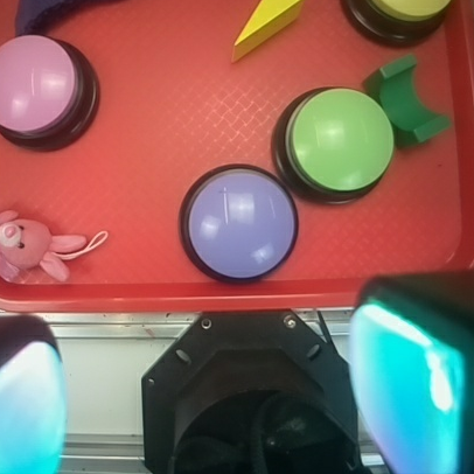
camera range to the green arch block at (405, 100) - 11.3in
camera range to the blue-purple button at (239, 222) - 10.0in
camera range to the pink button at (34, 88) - 10.4in
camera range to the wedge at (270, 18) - 10.9in
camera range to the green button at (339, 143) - 10.4in
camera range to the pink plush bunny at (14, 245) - 10.2in
